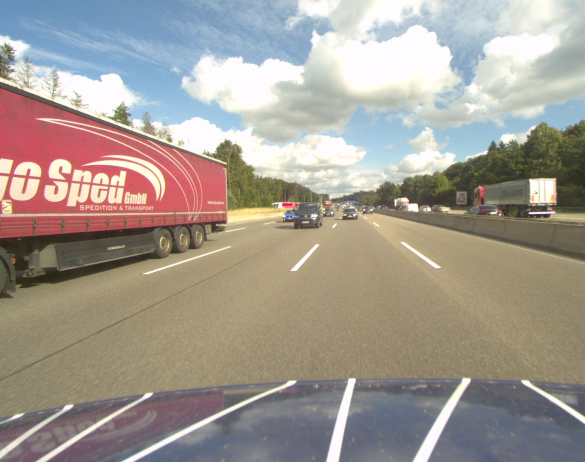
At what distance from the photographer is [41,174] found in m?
7.77

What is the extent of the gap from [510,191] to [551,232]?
25.8 metres

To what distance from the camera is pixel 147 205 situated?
37.1ft

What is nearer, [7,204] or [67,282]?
[7,204]

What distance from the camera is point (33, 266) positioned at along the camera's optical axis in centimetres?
854

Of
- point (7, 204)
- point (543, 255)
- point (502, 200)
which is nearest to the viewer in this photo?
point (7, 204)

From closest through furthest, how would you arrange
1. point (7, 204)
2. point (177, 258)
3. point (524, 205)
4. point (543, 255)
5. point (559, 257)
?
point (7, 204), point (559, 257), point (543, 255), point (177, 258), point (524, 205)

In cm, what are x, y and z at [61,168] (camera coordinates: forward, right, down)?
(824, -481, -137)

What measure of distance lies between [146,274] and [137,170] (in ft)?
10.0

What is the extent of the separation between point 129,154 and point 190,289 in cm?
487

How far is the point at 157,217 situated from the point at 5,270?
493 centimetres

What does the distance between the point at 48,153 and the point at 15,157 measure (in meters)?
0.74

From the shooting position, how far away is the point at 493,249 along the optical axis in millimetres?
10976

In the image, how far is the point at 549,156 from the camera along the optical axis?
57.9 meters

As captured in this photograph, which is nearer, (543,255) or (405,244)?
(543,255)

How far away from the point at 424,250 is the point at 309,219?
1406 cm

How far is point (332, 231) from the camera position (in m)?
22.0

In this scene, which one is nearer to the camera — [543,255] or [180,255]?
[543,255]

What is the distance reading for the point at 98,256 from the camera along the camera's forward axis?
9370 mm

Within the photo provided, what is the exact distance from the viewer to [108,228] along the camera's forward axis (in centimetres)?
962

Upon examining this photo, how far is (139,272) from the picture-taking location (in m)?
10.7

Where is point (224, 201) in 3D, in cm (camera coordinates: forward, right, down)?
(1728, -310, -149)

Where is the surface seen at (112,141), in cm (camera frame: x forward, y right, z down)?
(975, -455, -240)
